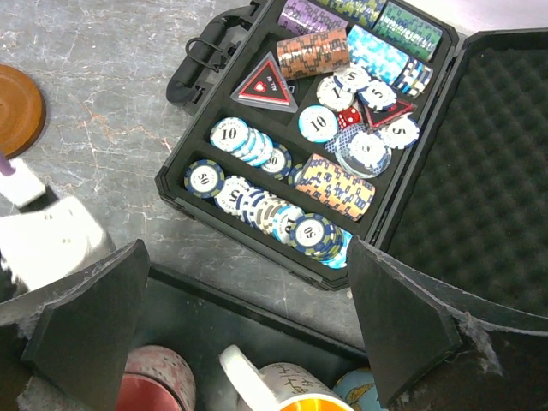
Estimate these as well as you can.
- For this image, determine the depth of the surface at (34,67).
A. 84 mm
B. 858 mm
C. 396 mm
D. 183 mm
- C.
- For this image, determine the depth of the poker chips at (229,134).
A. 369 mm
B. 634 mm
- A.
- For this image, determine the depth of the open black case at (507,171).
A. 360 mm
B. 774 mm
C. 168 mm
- A.
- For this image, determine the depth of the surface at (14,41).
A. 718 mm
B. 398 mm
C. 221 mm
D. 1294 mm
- B.
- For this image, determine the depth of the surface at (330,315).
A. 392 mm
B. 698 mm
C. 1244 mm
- A.
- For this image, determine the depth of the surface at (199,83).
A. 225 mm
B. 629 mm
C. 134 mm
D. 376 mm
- D.
